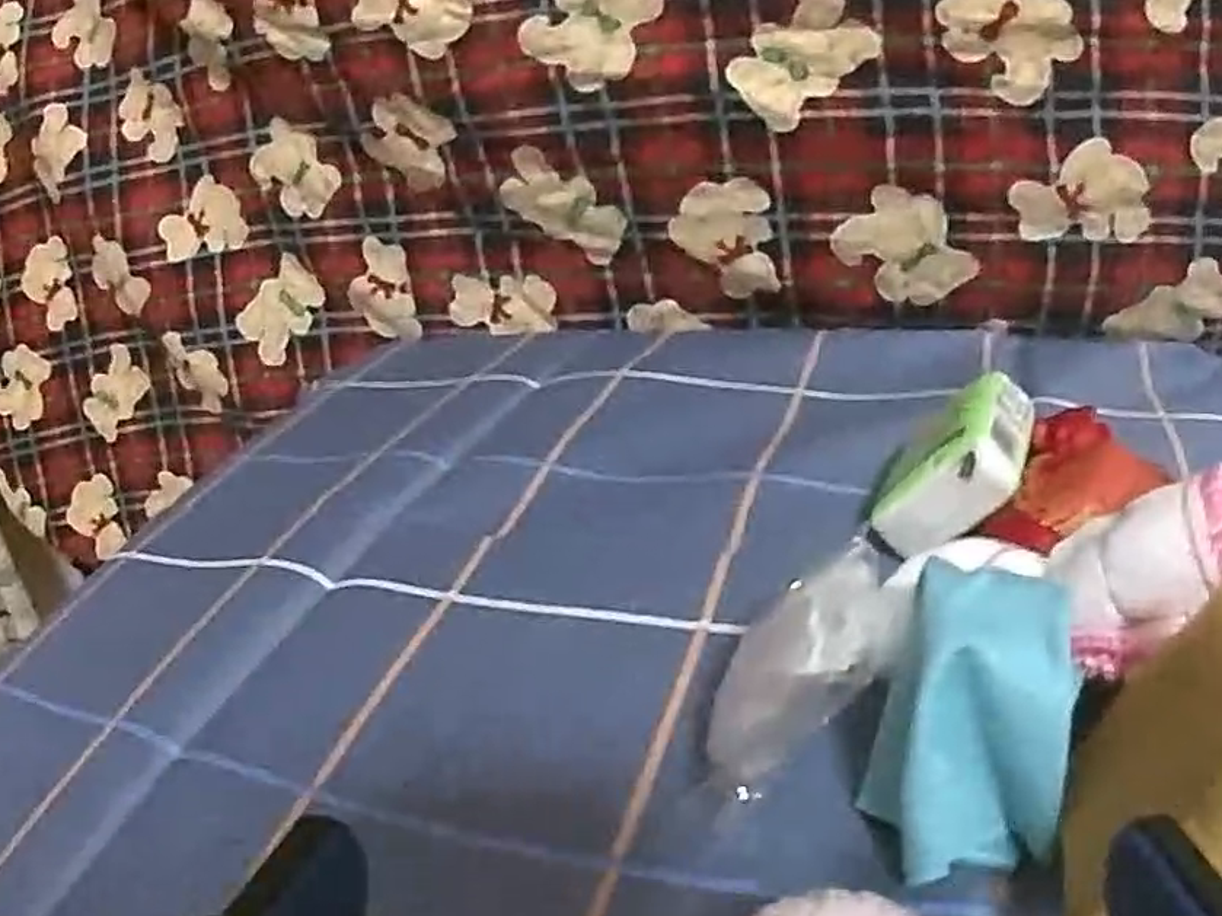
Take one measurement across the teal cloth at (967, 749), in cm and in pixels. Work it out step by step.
Actual span ≈ 6.8 cm
Endpoints: (949, 871), (994, 569)
Span in the image = √((994 − 949)² + (871 − 569)²) = 305 px
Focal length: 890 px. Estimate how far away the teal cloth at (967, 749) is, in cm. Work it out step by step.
Distance = focal length × actual span ÷ span in the image = 890 × 6.8 ÷ 305 = 19.8 cm
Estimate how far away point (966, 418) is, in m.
0.285
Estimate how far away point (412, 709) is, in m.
0.249
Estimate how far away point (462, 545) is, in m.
0.323
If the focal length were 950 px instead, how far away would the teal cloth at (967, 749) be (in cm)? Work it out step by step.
Distance = focal length × actual span ÷ span in the image = 950 × 6.8 ÷ 305 = 21.2 cm
